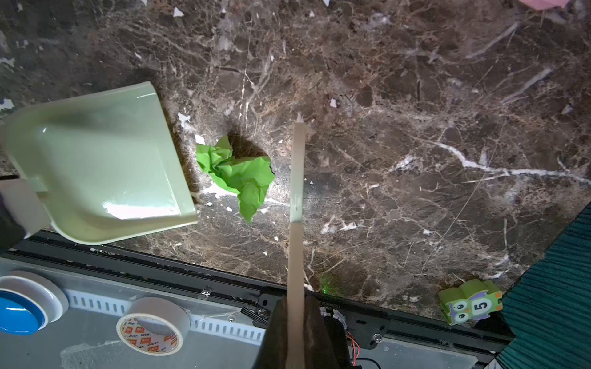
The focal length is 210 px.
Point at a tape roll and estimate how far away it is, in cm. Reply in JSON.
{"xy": [152, 328], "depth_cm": 32.6}
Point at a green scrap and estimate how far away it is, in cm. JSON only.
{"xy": [245, 176], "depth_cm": 20.4}
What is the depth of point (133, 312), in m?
0.279
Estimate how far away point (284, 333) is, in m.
0.074
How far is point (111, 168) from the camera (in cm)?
21.7
